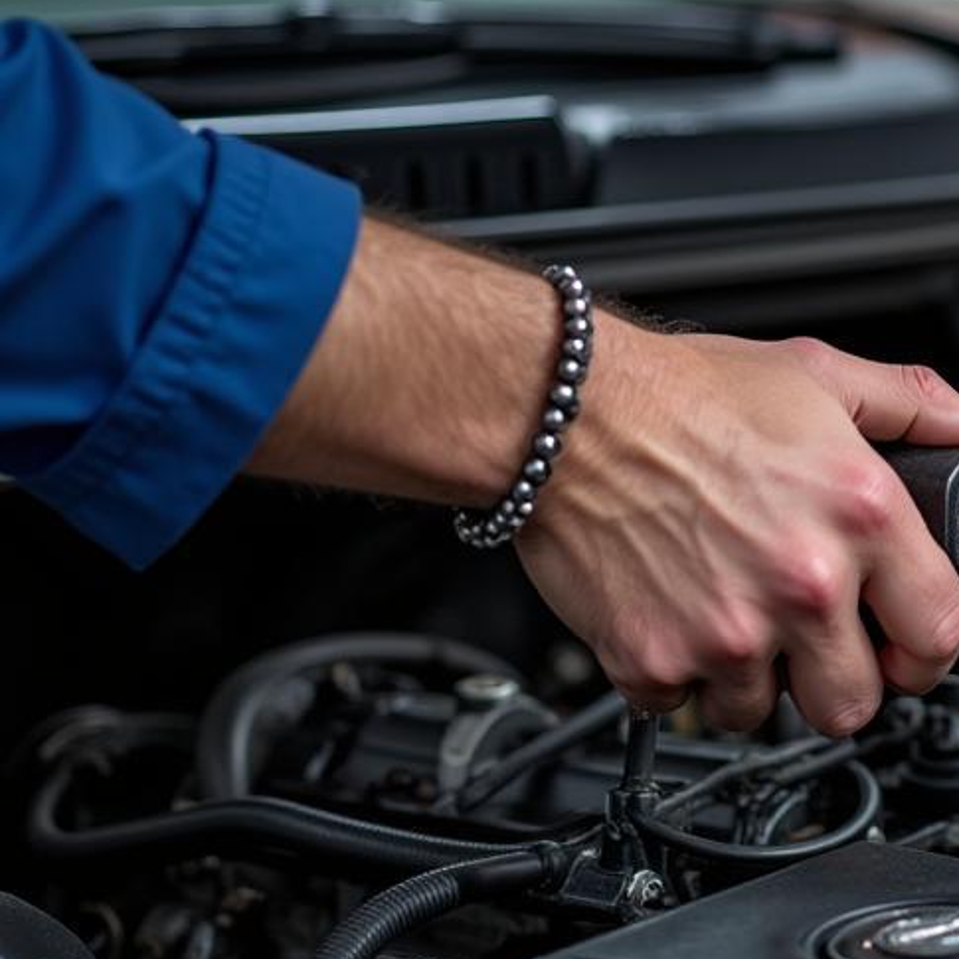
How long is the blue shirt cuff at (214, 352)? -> About 0.5 feet
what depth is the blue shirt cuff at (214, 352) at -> About 4.7 feet
